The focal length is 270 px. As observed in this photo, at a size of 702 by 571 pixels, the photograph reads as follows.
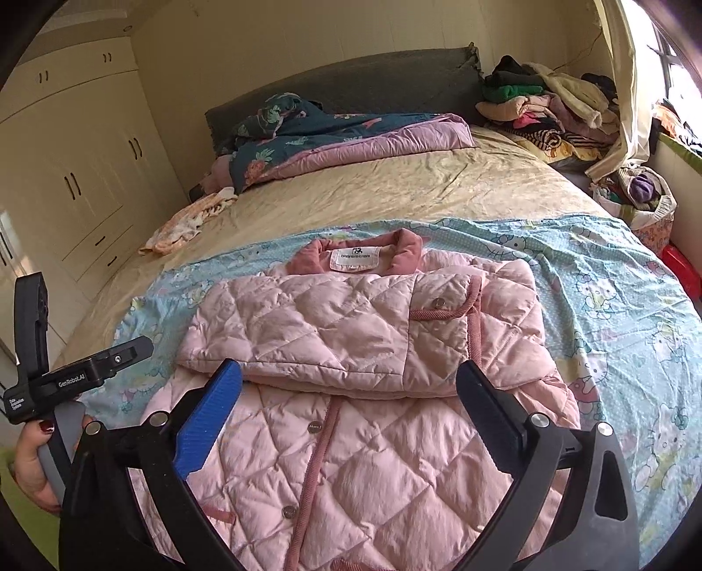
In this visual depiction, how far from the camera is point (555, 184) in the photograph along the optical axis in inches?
23.40

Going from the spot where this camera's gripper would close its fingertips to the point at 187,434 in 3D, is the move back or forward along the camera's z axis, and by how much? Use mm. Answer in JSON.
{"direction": "back", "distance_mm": 65}

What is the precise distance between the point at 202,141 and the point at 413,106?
6.217 ft

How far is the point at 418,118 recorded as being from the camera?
3.519 feet

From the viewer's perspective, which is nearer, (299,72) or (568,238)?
(568,238)

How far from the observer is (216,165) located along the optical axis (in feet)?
4.577

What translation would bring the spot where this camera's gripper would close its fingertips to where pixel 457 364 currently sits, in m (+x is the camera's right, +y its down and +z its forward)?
(0.098, 0.033, 0.098)

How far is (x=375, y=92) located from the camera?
1.495 meters

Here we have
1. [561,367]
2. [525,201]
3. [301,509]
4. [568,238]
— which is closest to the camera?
[301,509]

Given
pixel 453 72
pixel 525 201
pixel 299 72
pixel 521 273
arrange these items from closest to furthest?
pixel 521 273
pixel 525 201
pixel 453 72
pixel 299 72

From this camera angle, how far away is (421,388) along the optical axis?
23.6cm

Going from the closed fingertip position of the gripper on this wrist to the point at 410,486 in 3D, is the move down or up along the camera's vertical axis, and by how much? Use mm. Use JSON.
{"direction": "down", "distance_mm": 131}

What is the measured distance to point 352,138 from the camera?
3.665 feet

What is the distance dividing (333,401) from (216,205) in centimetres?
118.6

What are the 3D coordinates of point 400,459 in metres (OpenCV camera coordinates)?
(0.045, 0.153, 0.203)

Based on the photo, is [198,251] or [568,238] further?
[198,251]

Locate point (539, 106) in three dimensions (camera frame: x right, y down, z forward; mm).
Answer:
(1053, -1002, 947)

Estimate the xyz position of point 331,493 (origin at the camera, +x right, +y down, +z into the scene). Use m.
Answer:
(-0.017, 0.184, 0.191)

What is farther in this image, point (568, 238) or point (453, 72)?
point (453, 72)

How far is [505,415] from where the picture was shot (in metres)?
0.069

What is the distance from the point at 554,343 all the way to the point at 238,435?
402 mm

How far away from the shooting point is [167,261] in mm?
821

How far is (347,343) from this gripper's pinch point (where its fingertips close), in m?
0.154

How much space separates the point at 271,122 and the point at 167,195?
173.9 cm

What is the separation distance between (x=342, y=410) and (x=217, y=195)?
3.881 ft

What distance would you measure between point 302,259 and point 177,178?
2.748m

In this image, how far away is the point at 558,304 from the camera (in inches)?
12.33
